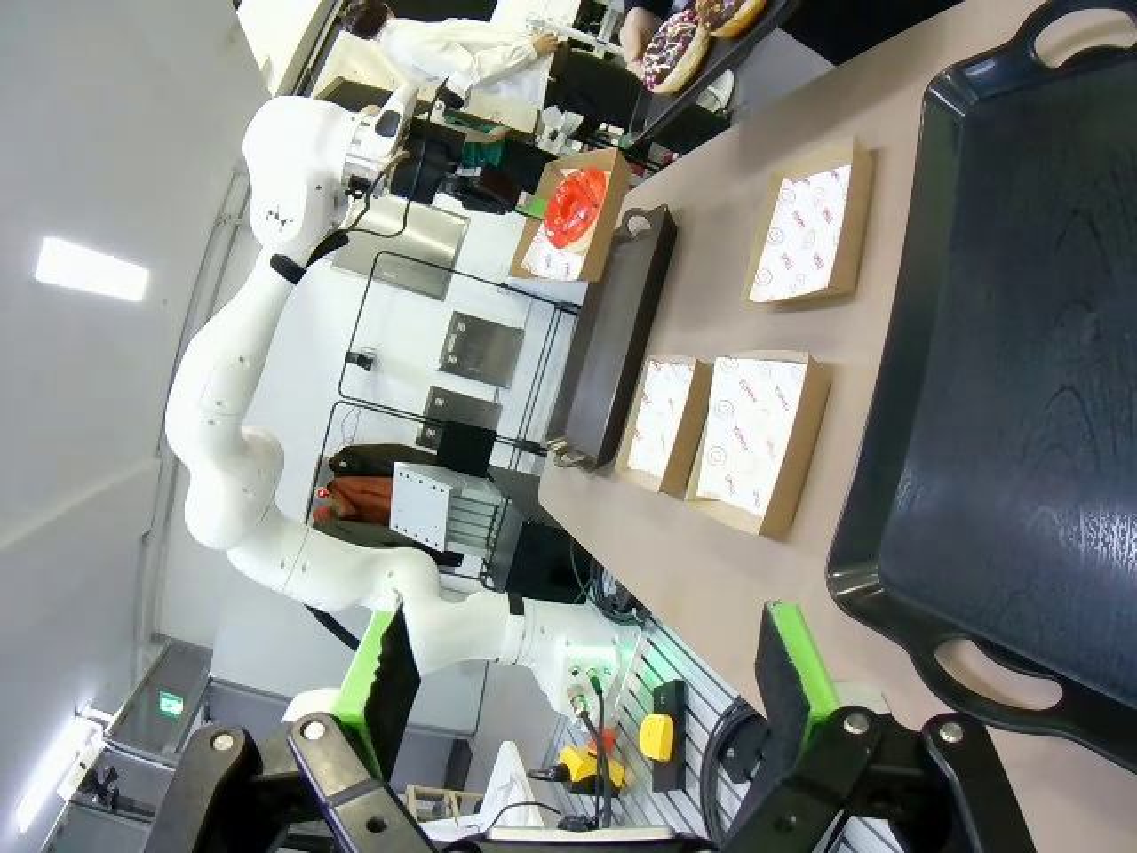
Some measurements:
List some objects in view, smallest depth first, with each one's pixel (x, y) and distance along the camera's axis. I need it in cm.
- large black tray: [992, 500]; 30.1 cm
- cardboard box: [812, 217]; 50.5 cm
- cardboard box: [750, 468]; 53.3 cm
- cardboard box: [612, 162]; 59.1 cm
- cardboard box: [658, 450]; 70.4 cm
- yellow emergency stop pendant: [656, 731]; 78.0 cm
- narrow black tray: [615, 320]; 98.7 cm
- ceiling light: [61, 262]; 182.8 cm
- green exit sign: [171, 706]; 320.9 cm
- brown jacket: [357, 498]; 371.3 cm
- dark jacket: [356, 459]; 371.9 cm
- dark jacket: [350, 532]; 372.0 cm

